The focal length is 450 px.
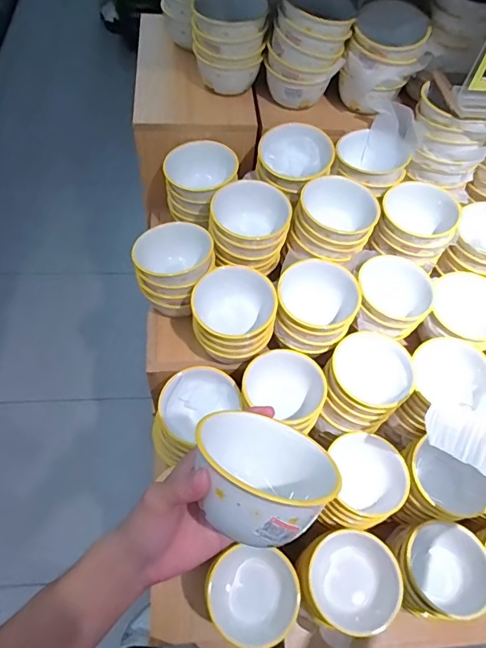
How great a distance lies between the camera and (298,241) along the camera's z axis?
691 mm

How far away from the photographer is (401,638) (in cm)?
68.9

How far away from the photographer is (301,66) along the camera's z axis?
0.691m

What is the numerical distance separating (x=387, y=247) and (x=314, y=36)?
1.056 feet

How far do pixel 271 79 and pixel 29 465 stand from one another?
1472mm

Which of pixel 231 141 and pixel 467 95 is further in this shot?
pixel 231 141

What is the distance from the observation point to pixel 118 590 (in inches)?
14.09

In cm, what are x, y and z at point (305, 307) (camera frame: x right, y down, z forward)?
(9.3, -2.5, 67.4)

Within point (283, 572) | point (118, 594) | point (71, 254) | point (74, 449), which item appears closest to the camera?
point (118, 594)

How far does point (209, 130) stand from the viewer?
2.511 ft

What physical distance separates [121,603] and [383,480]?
16.39 inches

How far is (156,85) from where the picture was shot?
0.772 metres

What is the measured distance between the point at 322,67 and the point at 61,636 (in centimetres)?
77.0

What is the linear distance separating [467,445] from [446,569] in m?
0.236

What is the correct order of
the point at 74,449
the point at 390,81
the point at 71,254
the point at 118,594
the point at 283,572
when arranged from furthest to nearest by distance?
1. the point at 71,254
2. the point at 74,449
3. the point at 390,81
4. the point at 283,572
5. the point at 118,594

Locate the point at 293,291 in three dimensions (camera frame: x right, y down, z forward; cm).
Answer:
(7.3, -4.7, 65.5)

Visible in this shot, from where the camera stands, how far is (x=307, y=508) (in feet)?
1.025

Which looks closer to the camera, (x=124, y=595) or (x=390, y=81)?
(x=124, y=595)

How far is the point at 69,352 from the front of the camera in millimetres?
1913

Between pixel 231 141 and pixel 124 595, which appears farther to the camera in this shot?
pixel 231 141

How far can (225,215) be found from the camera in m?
0.691

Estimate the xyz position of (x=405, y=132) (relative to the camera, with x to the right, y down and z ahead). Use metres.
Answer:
(0.261, -0.307, 0.726)

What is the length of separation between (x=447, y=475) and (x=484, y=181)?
47.9 cm
